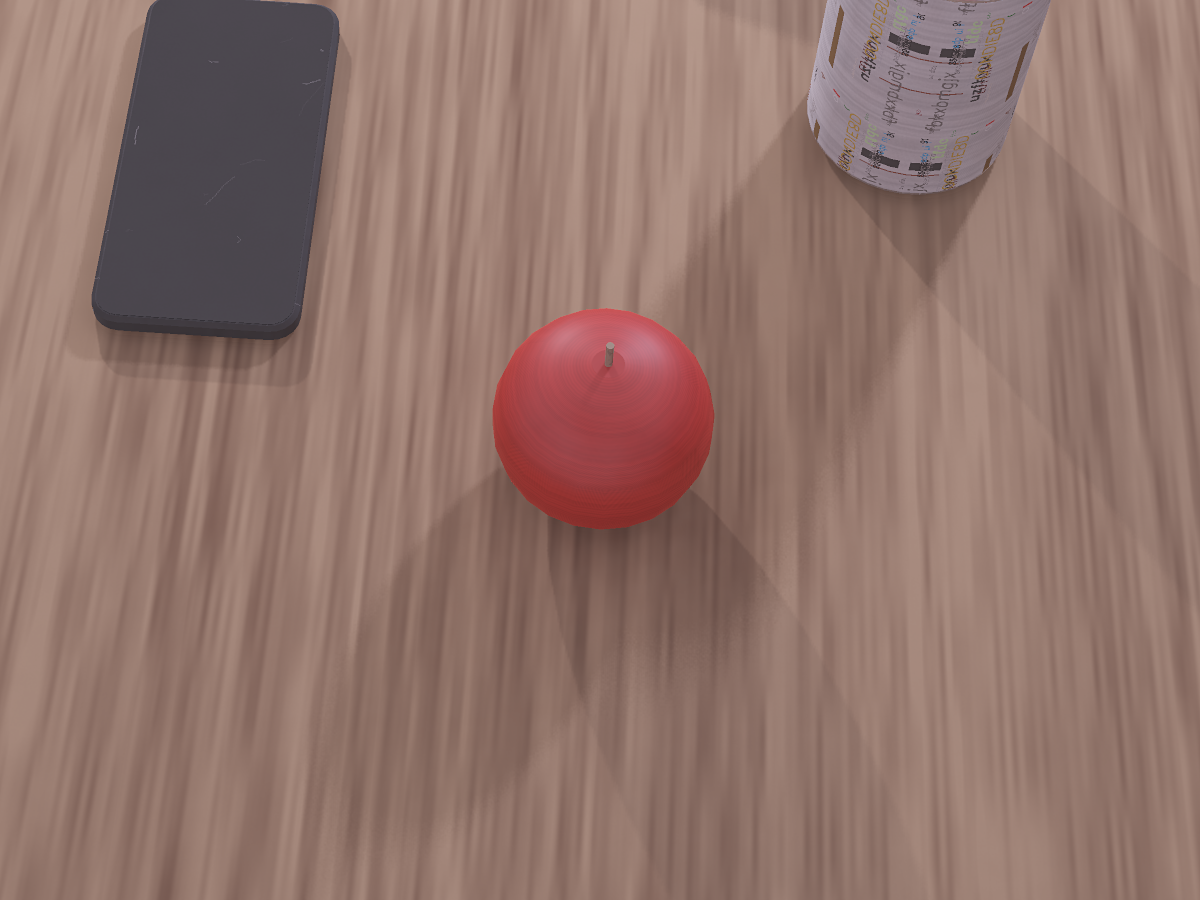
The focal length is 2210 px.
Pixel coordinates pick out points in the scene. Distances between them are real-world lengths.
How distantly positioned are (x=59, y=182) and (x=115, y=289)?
58mm

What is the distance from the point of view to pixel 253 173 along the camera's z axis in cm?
78.2

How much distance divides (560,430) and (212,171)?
0.19 metres

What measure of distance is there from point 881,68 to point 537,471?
0.19 meters

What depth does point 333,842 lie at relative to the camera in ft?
2.19

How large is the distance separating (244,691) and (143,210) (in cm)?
18.5

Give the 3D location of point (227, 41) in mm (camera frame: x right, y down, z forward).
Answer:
(-137, -150, 812)

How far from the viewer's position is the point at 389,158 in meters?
0.80

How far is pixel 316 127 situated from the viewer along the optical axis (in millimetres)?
793

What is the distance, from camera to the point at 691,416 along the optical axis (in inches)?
27.01

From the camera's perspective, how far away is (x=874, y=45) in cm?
74.1

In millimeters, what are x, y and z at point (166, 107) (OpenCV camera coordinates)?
(-156, -123, 795)

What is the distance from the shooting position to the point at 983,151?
0.79 m

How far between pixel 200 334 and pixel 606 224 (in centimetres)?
14.8

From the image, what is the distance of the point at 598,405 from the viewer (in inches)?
26.56

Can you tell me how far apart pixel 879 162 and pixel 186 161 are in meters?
0.25

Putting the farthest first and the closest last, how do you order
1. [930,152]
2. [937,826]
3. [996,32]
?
[930,152] → [996,32] → [937,826]

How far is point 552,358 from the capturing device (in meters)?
0.68

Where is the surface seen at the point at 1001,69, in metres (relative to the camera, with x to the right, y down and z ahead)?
(0.135, -0.128, 0.746)

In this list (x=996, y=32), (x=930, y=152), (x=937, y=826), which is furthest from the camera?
(x=930, y=152)

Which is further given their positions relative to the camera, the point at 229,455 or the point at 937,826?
the point at 229,455

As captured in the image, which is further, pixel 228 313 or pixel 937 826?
pixel 228 313
